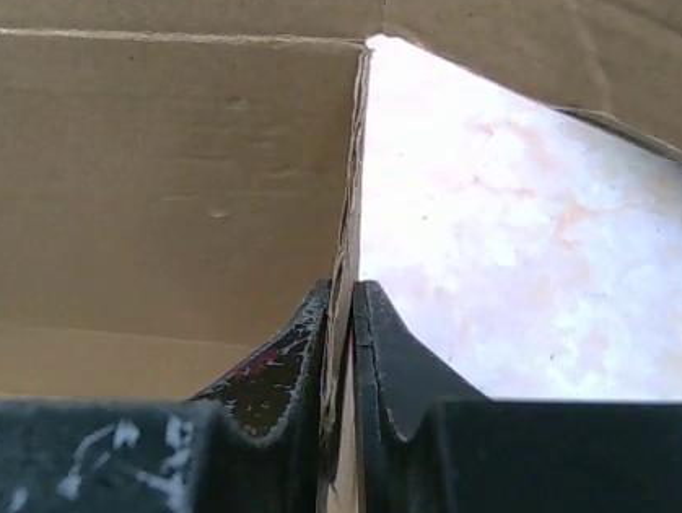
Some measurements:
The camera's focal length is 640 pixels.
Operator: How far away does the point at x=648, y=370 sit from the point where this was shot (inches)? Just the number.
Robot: 12.9
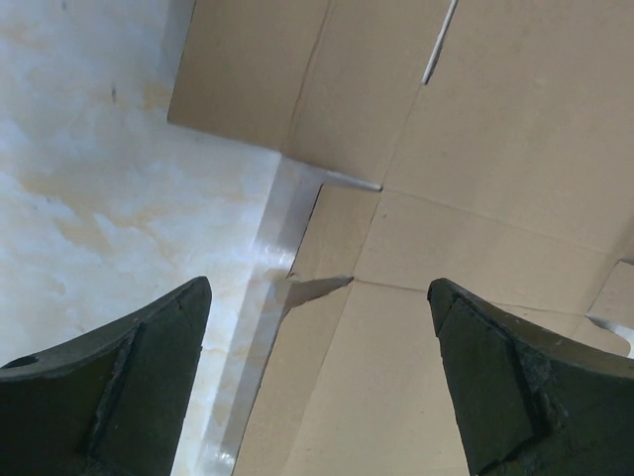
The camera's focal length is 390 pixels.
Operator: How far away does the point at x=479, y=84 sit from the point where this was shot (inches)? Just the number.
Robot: 8.8
